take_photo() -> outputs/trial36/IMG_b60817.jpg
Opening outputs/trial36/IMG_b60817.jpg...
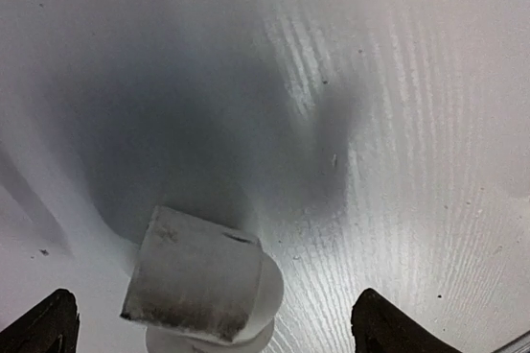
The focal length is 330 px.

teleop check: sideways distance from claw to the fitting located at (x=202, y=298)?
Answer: 0.4 centimetres to the left.
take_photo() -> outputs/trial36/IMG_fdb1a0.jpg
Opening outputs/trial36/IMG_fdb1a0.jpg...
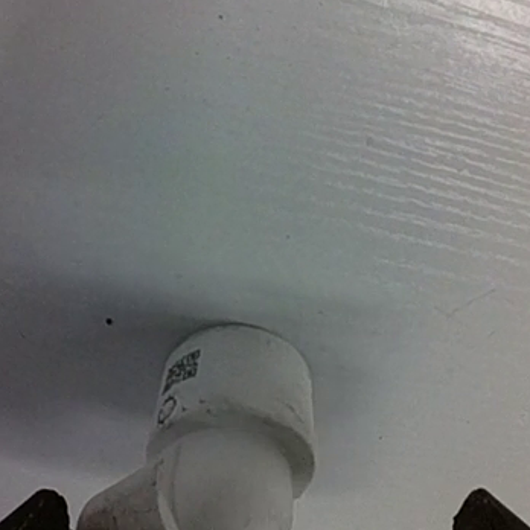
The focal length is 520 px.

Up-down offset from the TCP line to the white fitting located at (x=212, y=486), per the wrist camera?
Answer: 1.0 centimetres up.
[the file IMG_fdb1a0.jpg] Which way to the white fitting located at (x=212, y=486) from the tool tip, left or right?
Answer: Left.
